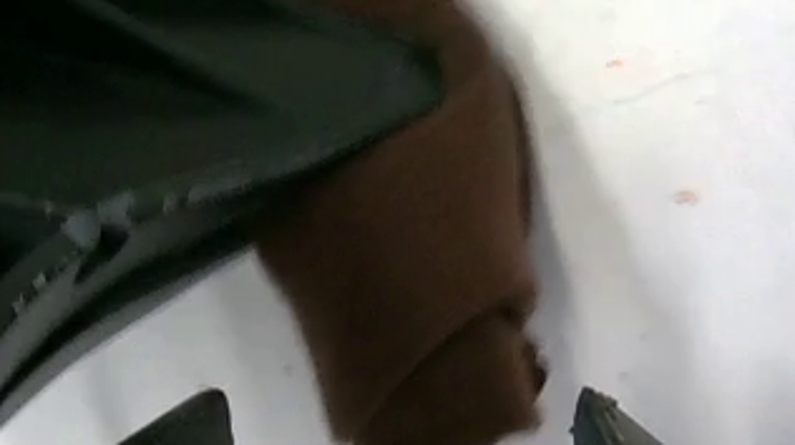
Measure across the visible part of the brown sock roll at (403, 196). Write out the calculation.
Actual size ≈ 4.2 cm
Opposite edges: (290, 204), (526, 188)
Size in pixels = √((526 − 290)² + (204 − 188)²) = 237 px
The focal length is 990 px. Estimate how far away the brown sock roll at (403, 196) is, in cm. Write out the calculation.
Depth = focal length × actual size ÷ size in pixels = 990 × 4.2 ÷ 237 = 17.5 cm
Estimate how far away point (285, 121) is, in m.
0.15
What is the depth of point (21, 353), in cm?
11.7
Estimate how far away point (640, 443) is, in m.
0.12
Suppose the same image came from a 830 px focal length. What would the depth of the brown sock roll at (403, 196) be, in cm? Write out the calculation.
Depth = focal length × actual size ÷ size in pixels = 830 × 4.2 ÷ 237 = 14.7 cm
